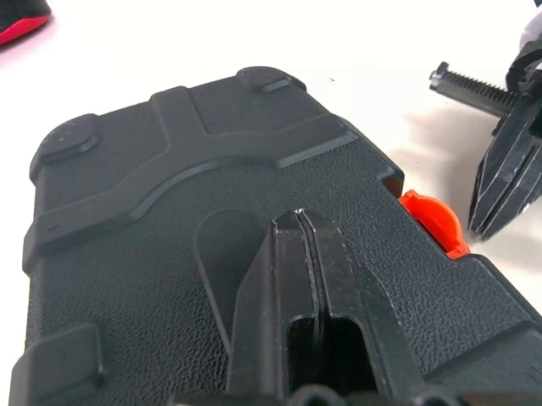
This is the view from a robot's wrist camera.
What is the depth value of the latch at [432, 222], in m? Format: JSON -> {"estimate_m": 0.108}
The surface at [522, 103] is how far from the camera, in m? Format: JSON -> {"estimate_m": 0.152}
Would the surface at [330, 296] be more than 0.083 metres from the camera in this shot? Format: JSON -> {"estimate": false}
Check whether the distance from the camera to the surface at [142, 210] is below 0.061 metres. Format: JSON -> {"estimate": false}
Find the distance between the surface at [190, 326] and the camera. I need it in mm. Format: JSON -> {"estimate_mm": 90}
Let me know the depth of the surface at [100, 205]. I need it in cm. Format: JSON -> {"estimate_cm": 11.7}
